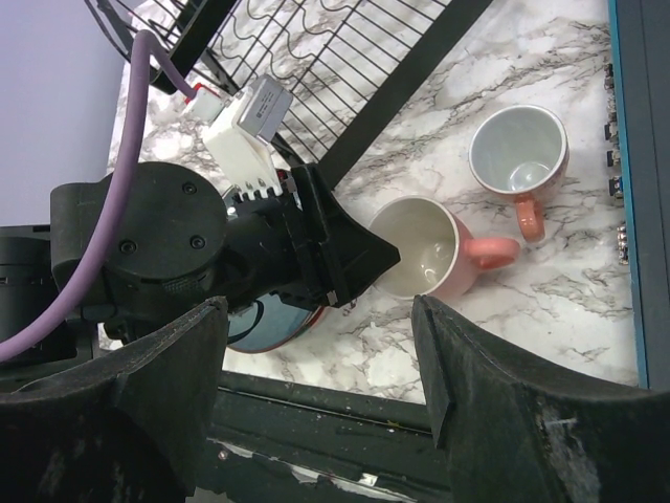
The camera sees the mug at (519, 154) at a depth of 35.5 cm.
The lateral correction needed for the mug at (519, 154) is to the right.
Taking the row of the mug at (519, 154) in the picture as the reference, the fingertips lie below it.
